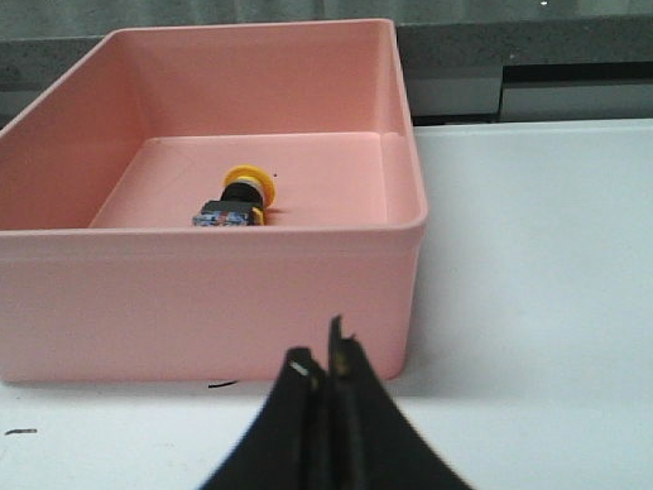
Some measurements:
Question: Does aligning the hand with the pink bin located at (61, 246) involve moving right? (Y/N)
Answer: N

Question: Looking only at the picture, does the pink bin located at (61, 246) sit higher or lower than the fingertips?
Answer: higher

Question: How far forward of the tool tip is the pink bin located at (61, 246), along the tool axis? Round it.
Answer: 15 centimeters

